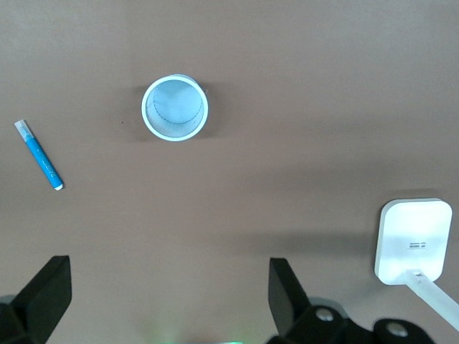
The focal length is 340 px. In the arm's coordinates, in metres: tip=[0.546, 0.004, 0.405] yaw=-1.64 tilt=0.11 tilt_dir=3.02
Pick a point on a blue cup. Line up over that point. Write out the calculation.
Blue cup: pixel (175, 108)
Where the gripper would land: (187, 135)
Gap right in the image ~ -0.021 m
Gap up in the image ~ 0.027 m
Image right, in the arm's axes = (cos(yaw), sin(yaw)) = (cos(-1.64), sin(-1.64)) = (-0.069, -0.998)
Image up, in the arm's axes = (-sin(yaw), cos(yaw)) = (0.998, -0.069)
Move = gap right * image right + gap up * image up = -0.021 * (-0.069, -0.998) + 0.027 * (0.998, -0.069) = (0.028, 0.019) m
New position = tip + move = (0.546, 0.004) + (0.028, 0.019) = (0.574, 0.023) m
Length of the move = sqrt(0.028**2 + 0.019**2) = 0.034 m
Lined up to begin with (within 0.02 m)? 0.034 >= 0.02, so no
